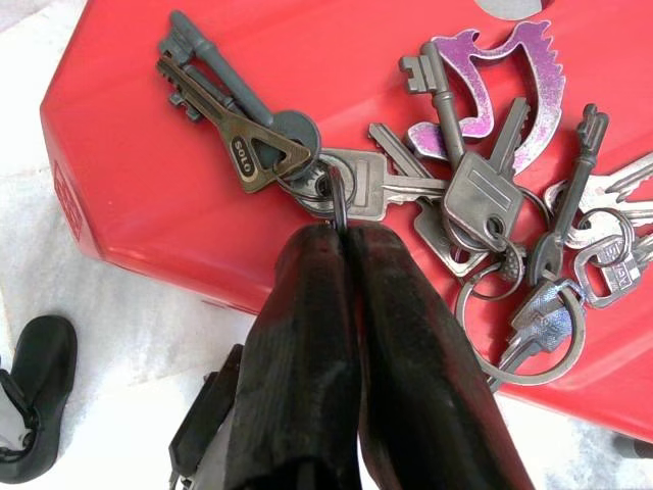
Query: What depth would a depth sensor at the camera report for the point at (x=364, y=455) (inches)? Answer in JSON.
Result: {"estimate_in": 3}
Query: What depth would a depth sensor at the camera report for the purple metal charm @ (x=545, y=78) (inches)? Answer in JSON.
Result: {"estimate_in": 5}
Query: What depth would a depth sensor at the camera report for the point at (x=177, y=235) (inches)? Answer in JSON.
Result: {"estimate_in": 5}
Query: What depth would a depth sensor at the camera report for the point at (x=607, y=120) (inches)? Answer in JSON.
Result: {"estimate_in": 5}
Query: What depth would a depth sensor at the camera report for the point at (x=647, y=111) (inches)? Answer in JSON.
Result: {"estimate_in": 5}
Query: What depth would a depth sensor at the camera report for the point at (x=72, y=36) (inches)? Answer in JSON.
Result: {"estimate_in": 5}
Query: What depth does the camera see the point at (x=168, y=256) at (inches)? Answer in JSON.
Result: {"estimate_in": 5}
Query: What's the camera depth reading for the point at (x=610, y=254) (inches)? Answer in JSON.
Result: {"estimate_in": 5}
